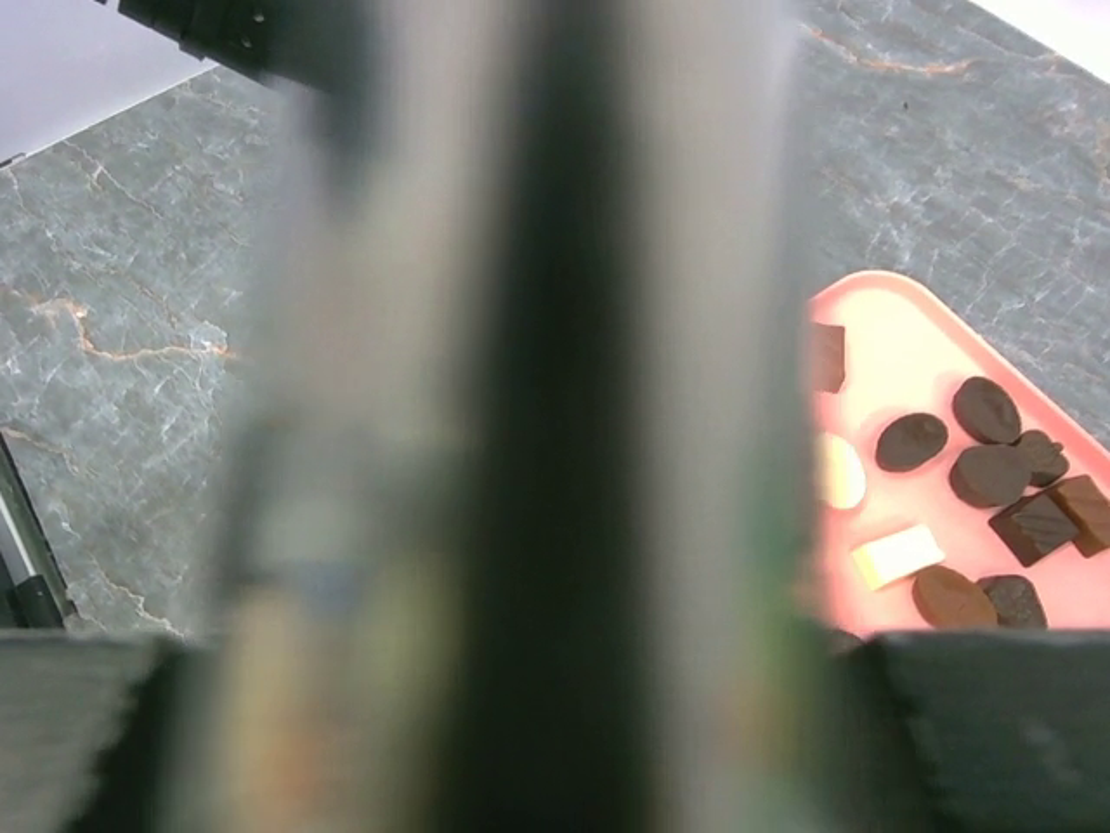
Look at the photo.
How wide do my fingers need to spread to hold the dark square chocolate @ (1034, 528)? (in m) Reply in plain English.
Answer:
For the dark square chocolate @ (1034, 528), the width is 0.029 m.
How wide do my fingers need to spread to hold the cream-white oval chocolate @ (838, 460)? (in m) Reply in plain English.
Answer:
For the cream-white oval chocolate @ (838, 460), the width is 0.022 m.
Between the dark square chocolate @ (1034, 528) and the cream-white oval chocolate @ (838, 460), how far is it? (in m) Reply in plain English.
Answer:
Straight-line distance, the cream-white oval chocolate @ (838, 460) to the dark square chocolate @ (1034, 528): 0.093 m.
